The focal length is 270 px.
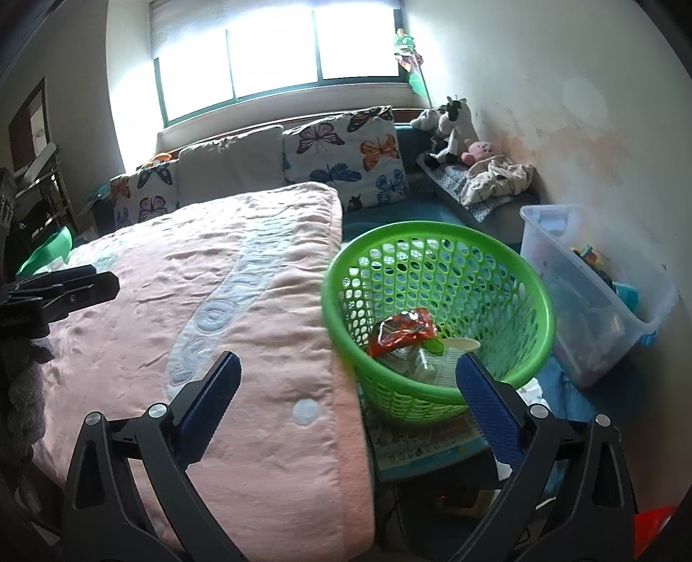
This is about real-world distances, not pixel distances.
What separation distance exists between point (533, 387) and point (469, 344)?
0.790 feet

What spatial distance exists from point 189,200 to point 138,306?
1.072 m

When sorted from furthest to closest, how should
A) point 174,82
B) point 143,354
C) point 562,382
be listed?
1. point 174,82
2. point 562,382
3. point 143,354

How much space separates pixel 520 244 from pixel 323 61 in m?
1.908

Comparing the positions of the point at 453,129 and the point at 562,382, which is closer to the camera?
the point at 562,382

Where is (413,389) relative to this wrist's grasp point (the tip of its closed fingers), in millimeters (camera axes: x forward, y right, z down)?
(61, 50, 50)

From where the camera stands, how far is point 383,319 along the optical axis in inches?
17.65

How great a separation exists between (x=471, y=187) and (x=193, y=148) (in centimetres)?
130.3

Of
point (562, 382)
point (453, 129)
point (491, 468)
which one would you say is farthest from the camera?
point (453, 129)

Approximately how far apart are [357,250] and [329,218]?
0.458 feet

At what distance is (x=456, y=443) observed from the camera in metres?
0.346

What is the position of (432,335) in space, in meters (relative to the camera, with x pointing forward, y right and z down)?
(0.354, 0.118, 0.079)

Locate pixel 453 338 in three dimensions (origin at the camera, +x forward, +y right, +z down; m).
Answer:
(0.431, 0.184, 0.104)

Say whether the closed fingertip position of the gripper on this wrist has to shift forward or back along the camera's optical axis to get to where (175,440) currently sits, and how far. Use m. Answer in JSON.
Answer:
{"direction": "back", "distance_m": 0.073}

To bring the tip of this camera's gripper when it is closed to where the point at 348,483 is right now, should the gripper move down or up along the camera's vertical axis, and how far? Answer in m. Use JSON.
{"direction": "down", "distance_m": 0.100}

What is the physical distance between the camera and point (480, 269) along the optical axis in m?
0.363

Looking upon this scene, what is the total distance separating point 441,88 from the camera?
121.9 cm

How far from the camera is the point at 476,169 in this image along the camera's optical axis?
3.010 ft

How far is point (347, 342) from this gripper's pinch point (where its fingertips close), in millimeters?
99

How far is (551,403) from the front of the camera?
38.0cm

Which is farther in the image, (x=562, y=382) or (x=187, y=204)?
(x=187, y=204)

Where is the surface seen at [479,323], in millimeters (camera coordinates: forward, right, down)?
(390, 212, 71)

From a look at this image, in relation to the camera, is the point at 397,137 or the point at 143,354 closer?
the point at 143,354

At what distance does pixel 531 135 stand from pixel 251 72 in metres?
1.983

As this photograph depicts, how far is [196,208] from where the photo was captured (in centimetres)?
59.4

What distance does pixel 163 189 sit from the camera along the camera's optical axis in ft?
3.560

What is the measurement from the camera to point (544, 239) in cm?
47.7
